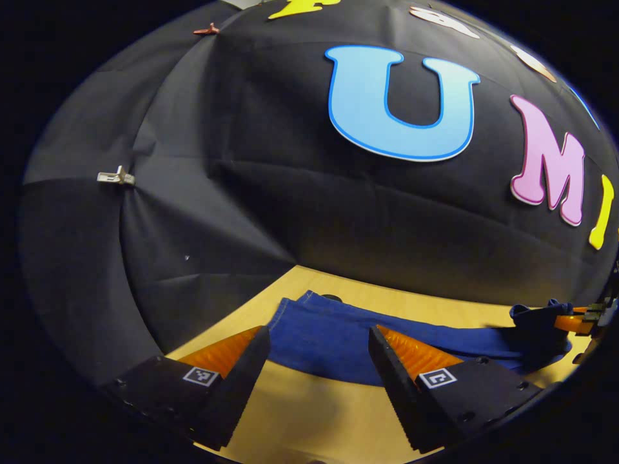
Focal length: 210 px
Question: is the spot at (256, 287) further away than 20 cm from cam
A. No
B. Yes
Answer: B

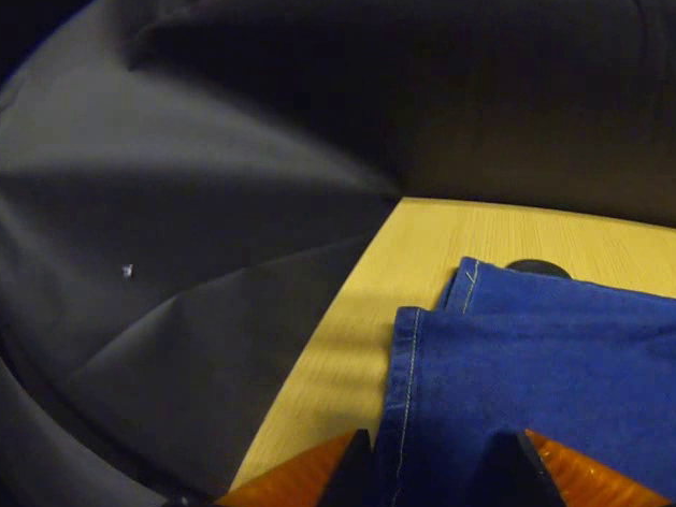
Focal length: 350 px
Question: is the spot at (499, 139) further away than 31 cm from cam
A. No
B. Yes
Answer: A

